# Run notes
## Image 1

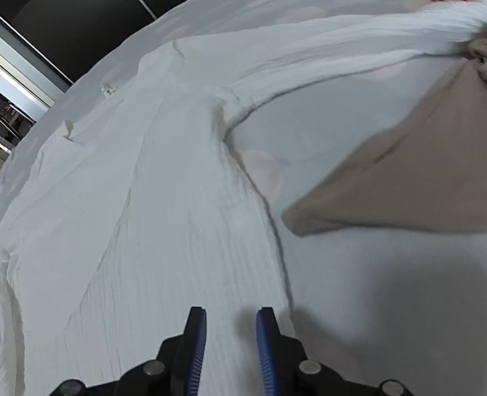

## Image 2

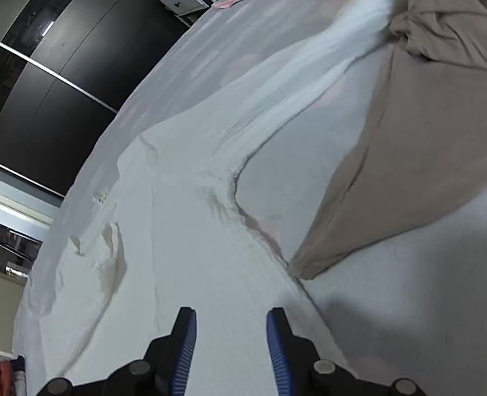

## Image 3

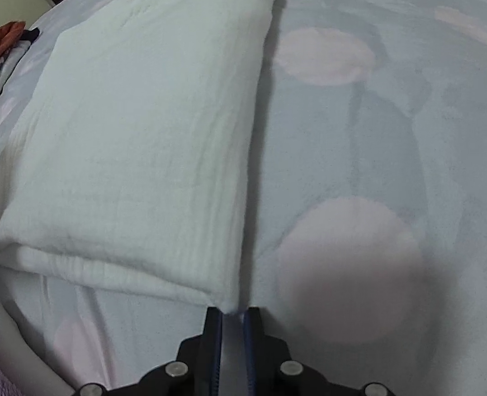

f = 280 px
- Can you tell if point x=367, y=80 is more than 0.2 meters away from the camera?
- no
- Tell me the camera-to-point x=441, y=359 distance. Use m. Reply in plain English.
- The distance between the lens and point x=441, y=359 is 0.090 meters.
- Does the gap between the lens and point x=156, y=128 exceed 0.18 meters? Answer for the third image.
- no
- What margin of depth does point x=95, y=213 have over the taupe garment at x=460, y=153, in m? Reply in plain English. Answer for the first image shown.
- The depth of point x=95, y=213 exceeds that of the taupe garment at x=460, y=153 by 0.130 meters.
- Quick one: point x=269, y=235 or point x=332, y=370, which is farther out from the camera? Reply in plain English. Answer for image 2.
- Comparing point x=269, y=235 and point x=332, y=370, the more distant object is point x=269, y=235.
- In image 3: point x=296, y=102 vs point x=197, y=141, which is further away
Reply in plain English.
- Between point x=197, y=141 and point x=296, y=102, the one that lies farther from the camera is point x=296, y=102.
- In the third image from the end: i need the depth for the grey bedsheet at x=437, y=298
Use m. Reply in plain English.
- The grey bedsheet at x=437, y=298 has a depth from the camera of 0.111 meters.
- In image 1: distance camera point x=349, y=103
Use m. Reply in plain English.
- Measured from the camera, point x=349, y=103 is 0.204 meters away.
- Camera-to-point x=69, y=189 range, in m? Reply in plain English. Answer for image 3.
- The distance between the lens and point x=69, y=189 is 0.131 meters.
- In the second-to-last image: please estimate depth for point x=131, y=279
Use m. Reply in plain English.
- The distance between the lens and point x=131, y=279 is 0.311 meters.
